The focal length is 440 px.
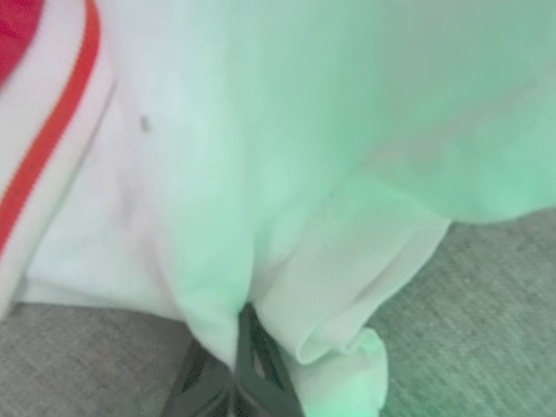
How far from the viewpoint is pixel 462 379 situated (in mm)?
96

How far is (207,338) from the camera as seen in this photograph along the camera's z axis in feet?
0.264

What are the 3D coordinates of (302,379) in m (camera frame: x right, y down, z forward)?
(0.005, 0.036, 0.090)

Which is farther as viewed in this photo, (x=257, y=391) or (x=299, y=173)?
(x=299, y=173)

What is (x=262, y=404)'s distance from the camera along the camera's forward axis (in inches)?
2.73

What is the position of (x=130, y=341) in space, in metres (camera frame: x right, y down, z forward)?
(-0.031, 0.028, 0.087)

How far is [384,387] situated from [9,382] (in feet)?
0.257

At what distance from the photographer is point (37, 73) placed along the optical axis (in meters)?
0.083

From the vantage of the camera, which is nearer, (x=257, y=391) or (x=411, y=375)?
(x=257, y=391)

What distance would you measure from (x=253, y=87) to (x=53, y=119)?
0.040 metres

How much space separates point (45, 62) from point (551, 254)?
0.112m

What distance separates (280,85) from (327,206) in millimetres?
27

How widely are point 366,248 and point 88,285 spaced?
2.27 inches

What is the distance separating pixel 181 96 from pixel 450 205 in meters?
0.058

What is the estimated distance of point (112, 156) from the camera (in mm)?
86

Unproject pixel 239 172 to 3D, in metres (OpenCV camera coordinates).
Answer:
(-0.007, -0.007, 0.084)

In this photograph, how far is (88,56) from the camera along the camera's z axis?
0.279ft

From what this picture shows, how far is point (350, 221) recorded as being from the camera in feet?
0.311

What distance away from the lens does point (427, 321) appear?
95mm

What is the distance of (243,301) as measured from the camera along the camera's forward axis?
0.088 meters
